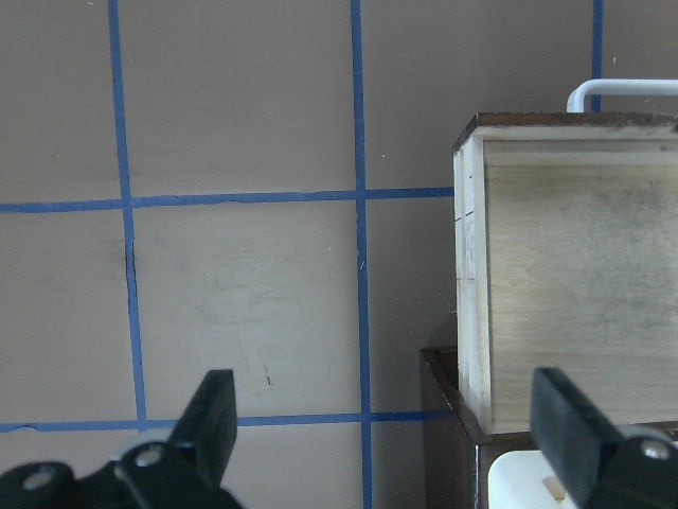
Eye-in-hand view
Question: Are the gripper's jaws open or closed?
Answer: The gripper's jaws are open.

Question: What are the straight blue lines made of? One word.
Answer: Tape

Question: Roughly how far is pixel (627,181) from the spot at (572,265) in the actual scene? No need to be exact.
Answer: 84 millimetres.

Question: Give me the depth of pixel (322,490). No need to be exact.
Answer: 535 millimetres.

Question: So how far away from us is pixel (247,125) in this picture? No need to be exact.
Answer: 500 millimetres.

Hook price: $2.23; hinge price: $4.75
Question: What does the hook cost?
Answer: The hook costs $2.23.

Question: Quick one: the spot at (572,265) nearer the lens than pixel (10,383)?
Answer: Yep.

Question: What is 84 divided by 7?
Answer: 84 divided by 7 is 12.

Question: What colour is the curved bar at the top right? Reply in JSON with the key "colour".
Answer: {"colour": "white"}

